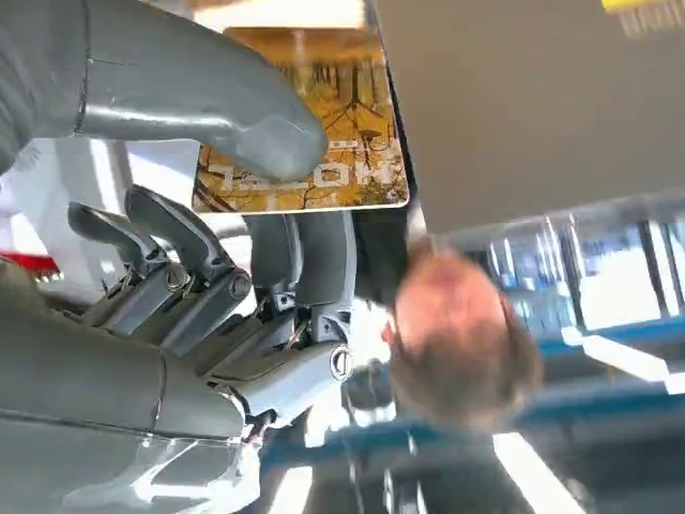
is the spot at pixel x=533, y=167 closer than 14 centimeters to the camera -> no
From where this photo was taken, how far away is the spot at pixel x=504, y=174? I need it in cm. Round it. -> 30 centimeters
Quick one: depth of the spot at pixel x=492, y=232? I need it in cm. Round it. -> 30 centimeters
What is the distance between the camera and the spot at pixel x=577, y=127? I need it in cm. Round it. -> 31 centimeters
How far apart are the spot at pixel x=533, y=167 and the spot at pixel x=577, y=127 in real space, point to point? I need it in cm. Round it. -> 4 centimeters
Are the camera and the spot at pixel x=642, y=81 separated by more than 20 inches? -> no
